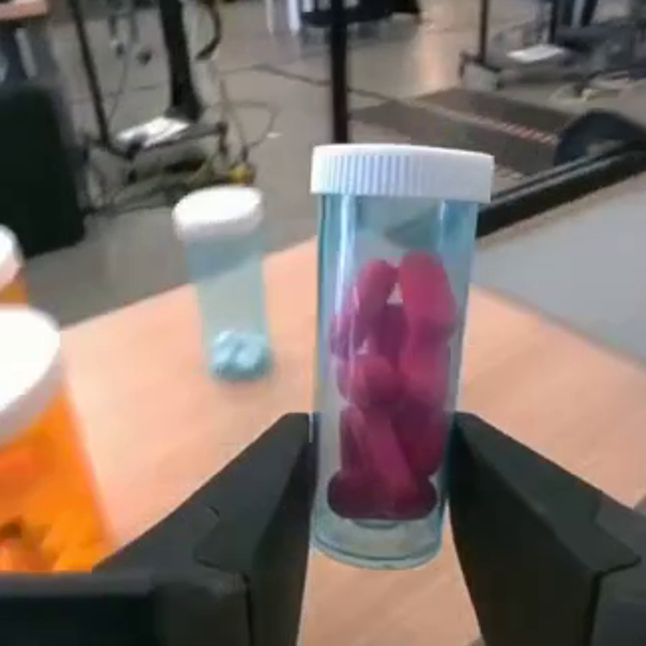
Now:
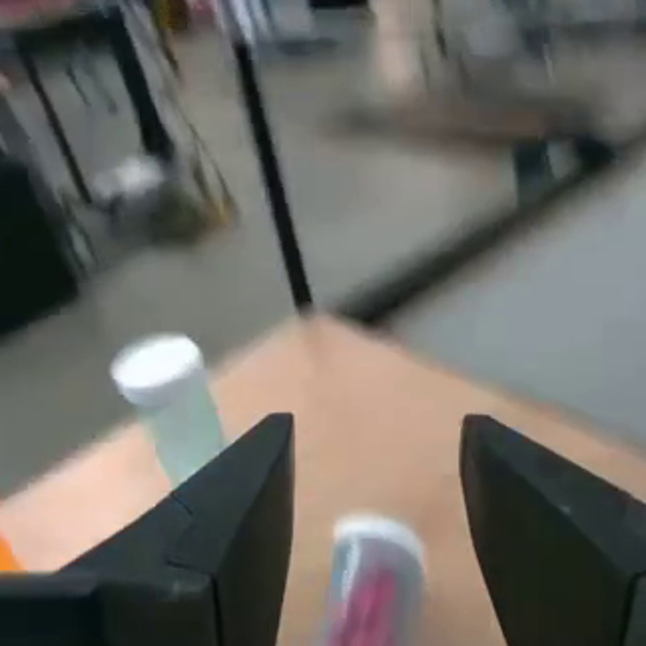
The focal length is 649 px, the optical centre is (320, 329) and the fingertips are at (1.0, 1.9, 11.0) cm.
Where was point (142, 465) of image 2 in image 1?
[165, 328]
